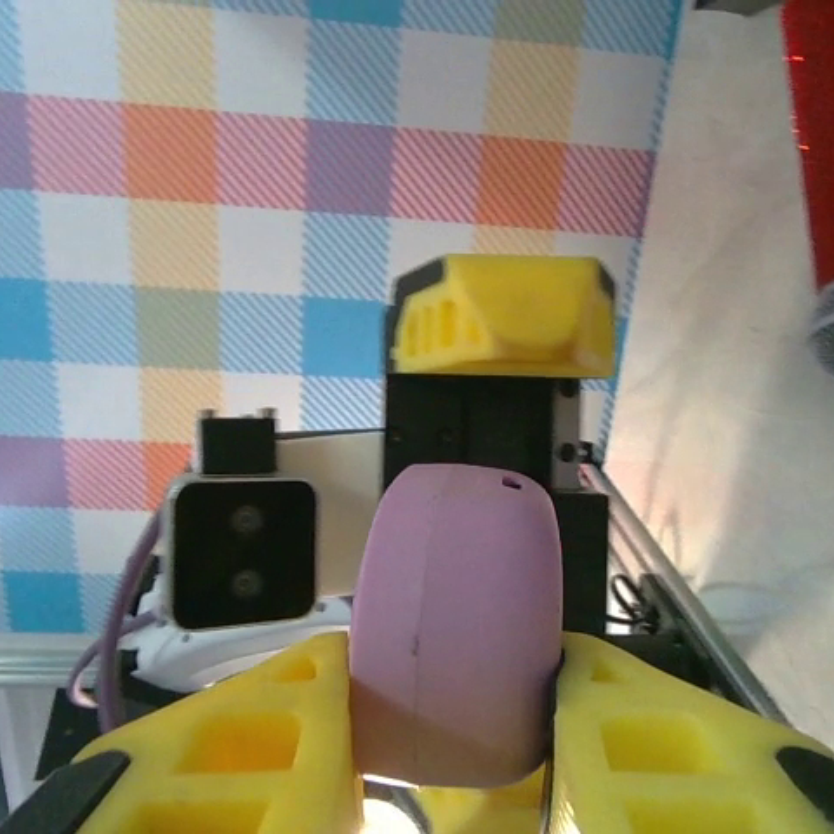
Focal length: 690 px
how wide would u say the pink case at (454, 661) is
A: 1 inch
B: 2 inches
Answer: A
Along the viewing direction, how far away is the pink case at (454, 661)?
A: 3 inches
B: 1 inch
Answer: A
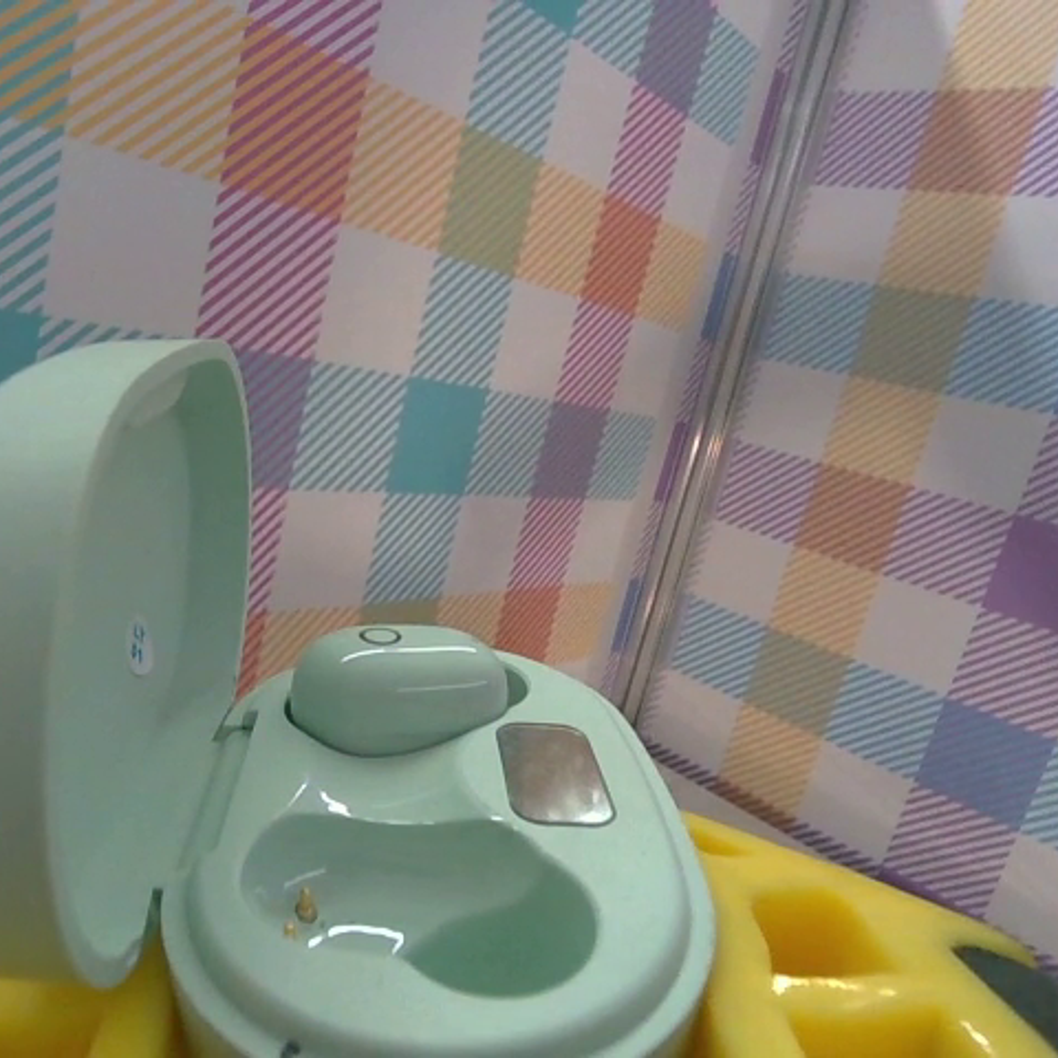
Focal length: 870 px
Along the viewing direction, how far away is the earbud at (386, 688)?
A: 12 inches
B: 3 inches
C: 6 inches
D: 2 inches
Answer: B
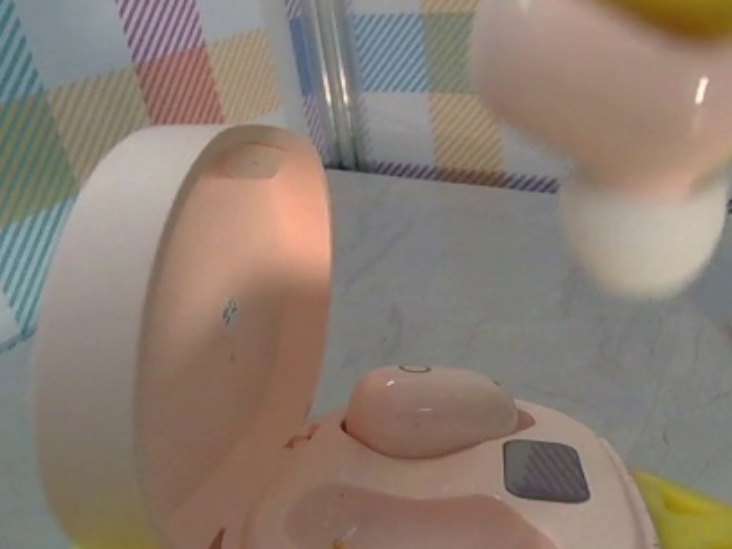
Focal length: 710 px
Along the viewing direction, how far away is the seated earbud at (409, 411)?
A: 7 inches
B: 3 inches
C: 5 inches
D: 12 inches
Answer: B
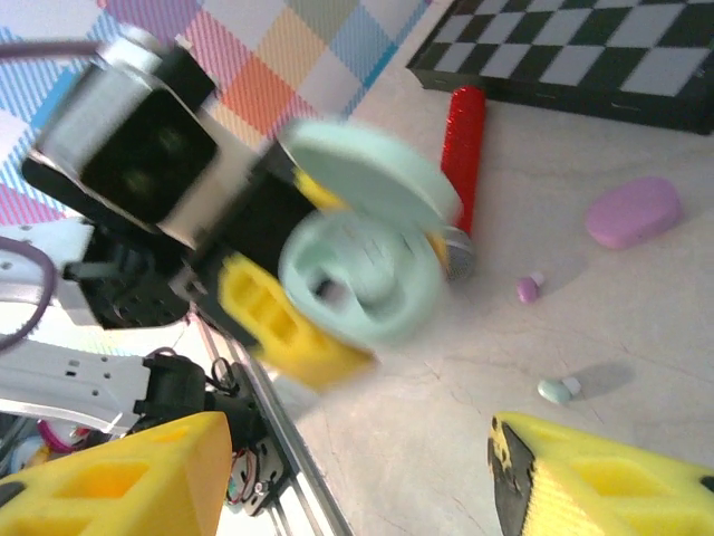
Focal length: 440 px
Along the viewing direction, how far away is the purple case at (640, 209)?
A: 19 inches
B: 12 inches
C: 8 inches
Answer: B
